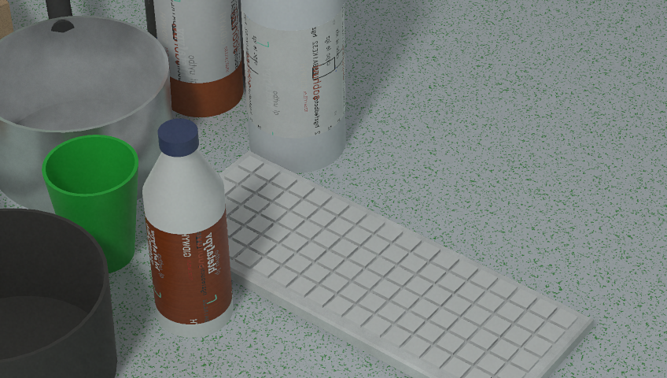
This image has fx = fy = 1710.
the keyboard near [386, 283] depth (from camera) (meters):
1.39
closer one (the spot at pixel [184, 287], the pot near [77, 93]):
spot at pixel [184, 287]
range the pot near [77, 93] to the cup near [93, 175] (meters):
0.19
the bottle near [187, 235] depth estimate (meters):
1.30
